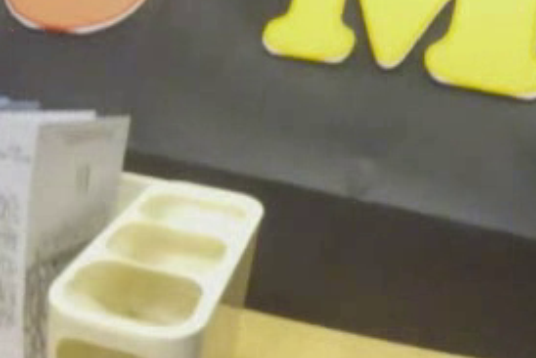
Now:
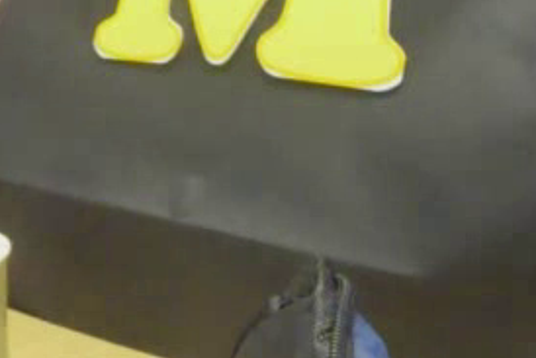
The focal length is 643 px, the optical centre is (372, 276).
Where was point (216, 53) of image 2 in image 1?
[387, 58]
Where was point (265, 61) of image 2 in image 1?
[432, 68]
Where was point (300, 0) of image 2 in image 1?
[464, 22]
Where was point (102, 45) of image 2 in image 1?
[272, 41]
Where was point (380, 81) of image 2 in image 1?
[529, 91]
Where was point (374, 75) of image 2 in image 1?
[525, 86]
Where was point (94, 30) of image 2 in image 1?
[263, 27]
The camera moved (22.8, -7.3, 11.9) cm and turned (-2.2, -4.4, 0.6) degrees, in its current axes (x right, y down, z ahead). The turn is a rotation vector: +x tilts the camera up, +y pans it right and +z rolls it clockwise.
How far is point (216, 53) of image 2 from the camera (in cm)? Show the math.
Same point in image 1: (387, 58)
Lens distortion: too large to triangulate
Estimated depth ≈ 59.9 cm
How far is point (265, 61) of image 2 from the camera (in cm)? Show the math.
Same point in image 1: (432, 68)
Lens distortion: too large to triangulate
Estimated depth ≈ 58.9 cm
